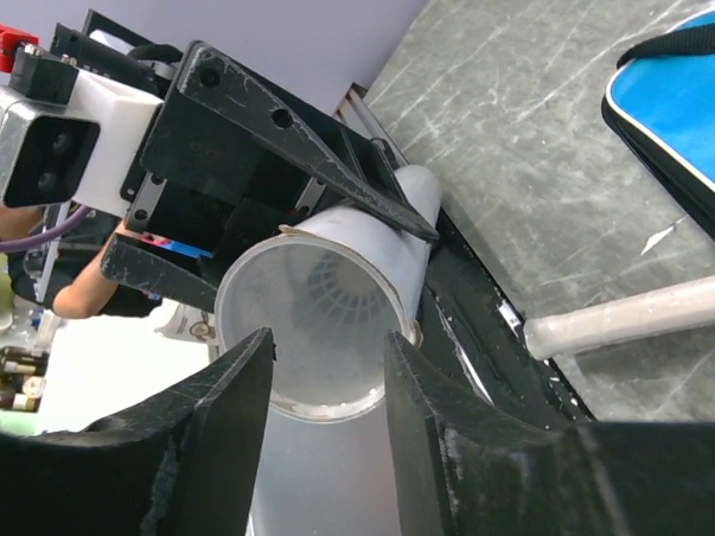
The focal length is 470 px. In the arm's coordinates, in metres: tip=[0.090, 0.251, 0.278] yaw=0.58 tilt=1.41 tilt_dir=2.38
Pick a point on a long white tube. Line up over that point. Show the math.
Long white tube: pixel (682, 307)
Spot straight below the gripper: (682, 415)
Offset right in the picture ≈ 0.031 m
Offset up in the picture ≈ 0.054 m
Picture right, in the arm's axes = (cos(yaw), sin(yaw)) = (cos(0.58), sin(0.58)) = (0.836, 0.548)
Picture up, in the arm's axes = (-sin(yaw), cos(yaw)) = (-0.548, 0.836)
Move = offset right * picture right + offset up * picture up = 0.031 * (0.836, 0.548) + 0.054 * (-0.548, 0.836) = (-0.004, 0.062) m
New position = tip + move = (0.090, 0.251) + (-0.004, 0.062) = (0.086, 0.313) m
Length of the move = sqrt((-0.004)^2 + 0.062^2) = 0.062 m
Lined up already (within 0.02 m)? 0.062 >= 0.02, so no
